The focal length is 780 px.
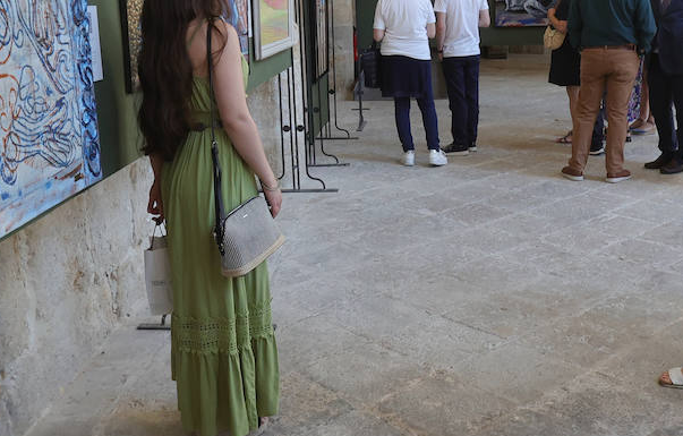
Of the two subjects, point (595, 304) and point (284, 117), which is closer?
point (595, 304)

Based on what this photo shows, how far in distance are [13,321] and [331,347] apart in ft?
4.11

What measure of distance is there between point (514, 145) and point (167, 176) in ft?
17.1

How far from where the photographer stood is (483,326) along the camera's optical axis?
3.62 metres

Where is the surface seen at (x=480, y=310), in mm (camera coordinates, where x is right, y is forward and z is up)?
(680, 3795, -438)

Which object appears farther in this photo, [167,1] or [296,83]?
[296,83]

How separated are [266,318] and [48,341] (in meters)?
0.95

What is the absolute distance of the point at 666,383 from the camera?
3.00m

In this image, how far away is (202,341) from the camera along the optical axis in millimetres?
2723

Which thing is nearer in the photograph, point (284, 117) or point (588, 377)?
point (588, 377)

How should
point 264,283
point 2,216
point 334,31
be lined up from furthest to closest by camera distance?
point 334,31 > point 264,283 > point 2,216

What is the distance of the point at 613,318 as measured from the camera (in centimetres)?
362

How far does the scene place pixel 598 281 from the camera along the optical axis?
4.06 m

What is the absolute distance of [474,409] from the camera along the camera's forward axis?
2959 mm

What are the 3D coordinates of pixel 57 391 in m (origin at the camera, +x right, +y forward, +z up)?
(-1.06, 3.28, -0.64)

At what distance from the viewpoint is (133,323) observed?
12.9 feet

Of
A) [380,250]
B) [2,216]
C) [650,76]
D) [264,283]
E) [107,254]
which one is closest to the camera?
[2,216]

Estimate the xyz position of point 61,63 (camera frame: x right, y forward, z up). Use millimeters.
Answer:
(-904, 2659, 515)

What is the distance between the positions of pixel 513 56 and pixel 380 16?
9210 millimetres

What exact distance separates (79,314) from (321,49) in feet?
18.1

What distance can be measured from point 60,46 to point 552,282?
2.64 metres

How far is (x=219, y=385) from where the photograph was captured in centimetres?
278

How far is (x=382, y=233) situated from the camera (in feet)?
16.4
